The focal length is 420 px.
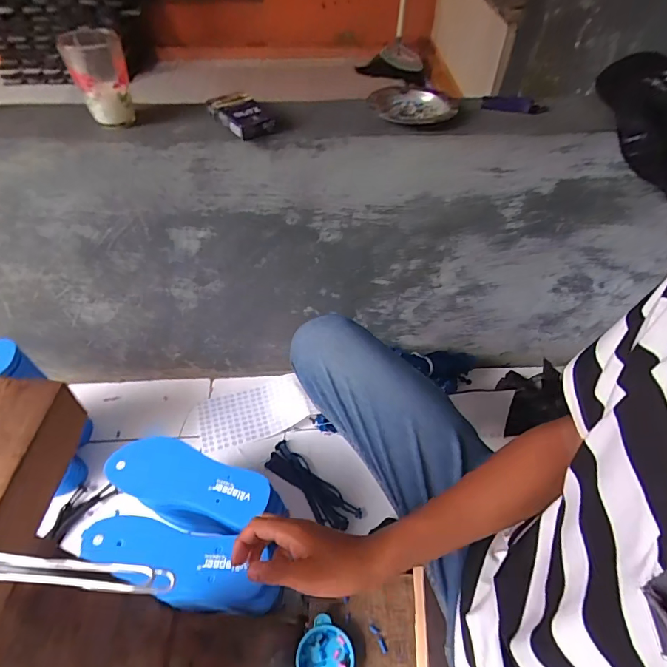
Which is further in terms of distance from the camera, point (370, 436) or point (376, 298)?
point (376, 298)

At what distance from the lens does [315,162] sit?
54.9 centimetres

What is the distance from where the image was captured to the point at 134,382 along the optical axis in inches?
34.93

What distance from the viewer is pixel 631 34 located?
2.396 feet

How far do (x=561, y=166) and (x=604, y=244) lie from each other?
183 millimetres

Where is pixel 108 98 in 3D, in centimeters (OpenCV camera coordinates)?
(-27.0, -28.1, 50.0)

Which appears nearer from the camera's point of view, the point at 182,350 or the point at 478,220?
the point at 478,220

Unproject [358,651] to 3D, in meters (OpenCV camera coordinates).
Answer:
(0.032, 0.409, 0.536)

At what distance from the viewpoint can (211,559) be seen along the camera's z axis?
52.7cm

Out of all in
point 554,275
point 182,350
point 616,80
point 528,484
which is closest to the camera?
point 528,484

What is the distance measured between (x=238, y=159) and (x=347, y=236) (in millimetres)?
194

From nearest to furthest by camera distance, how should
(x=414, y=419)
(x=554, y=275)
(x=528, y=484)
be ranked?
(x=528, y=484), (x=414, y=419), (x=554, y=275)

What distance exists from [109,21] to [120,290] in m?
1.467

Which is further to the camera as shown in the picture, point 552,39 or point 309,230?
point 552,39

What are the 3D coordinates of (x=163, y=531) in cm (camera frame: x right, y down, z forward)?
(-22.7, 26.3, 55.4)

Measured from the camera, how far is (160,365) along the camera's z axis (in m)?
0.871

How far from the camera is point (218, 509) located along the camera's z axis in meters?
0.576

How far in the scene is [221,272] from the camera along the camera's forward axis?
0.693m

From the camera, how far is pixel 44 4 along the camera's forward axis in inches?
59.40

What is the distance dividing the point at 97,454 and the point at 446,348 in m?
0.718

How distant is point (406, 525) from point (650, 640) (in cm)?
22.2

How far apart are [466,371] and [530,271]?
268 millimetres

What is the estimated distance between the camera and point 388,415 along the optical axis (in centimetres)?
51.4
